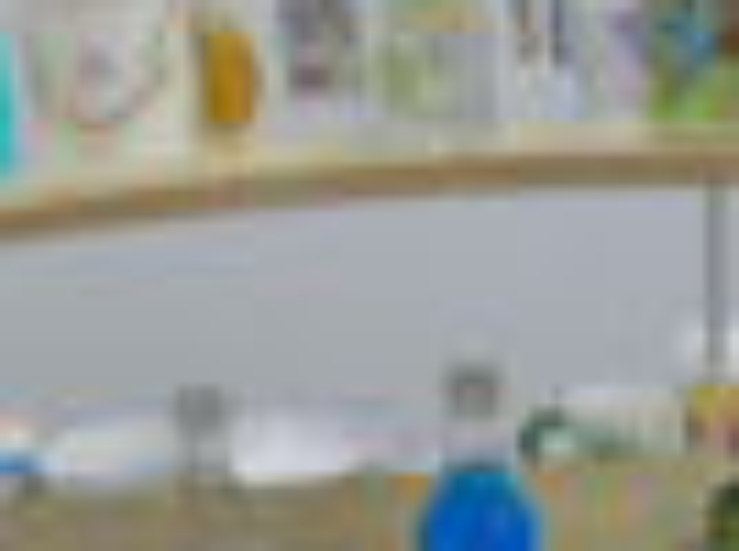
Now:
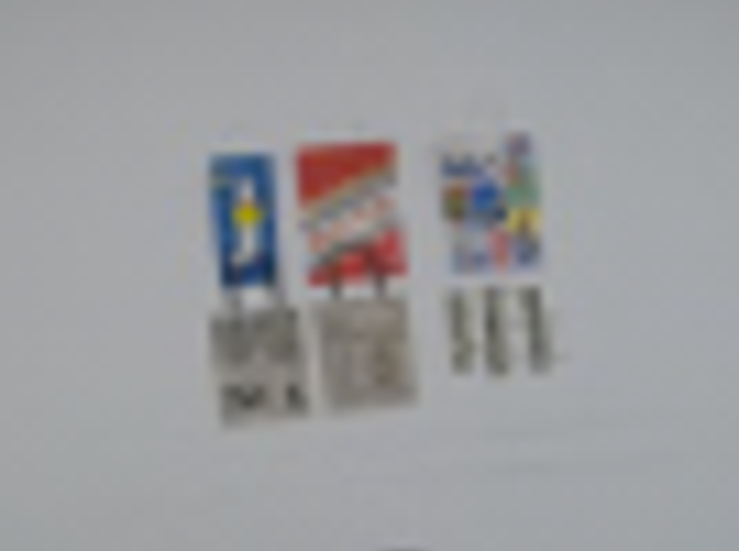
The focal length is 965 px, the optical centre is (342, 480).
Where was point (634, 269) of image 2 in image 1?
out of view
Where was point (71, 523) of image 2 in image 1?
hidden
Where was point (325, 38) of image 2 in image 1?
out of view
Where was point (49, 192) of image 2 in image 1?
out of view
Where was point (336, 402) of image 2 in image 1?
hidden
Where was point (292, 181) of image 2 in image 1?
out of view
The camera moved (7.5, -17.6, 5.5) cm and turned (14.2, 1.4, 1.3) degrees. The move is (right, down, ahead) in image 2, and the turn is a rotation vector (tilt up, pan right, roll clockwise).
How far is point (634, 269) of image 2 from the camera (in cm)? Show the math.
Same point in image 1: out of view, so can't triangulate
Depth ≈ 200.4 cm
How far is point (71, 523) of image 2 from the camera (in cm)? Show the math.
Same point in image 1: hidden, so can't triangulate
Depth ≈ 204.9 cm
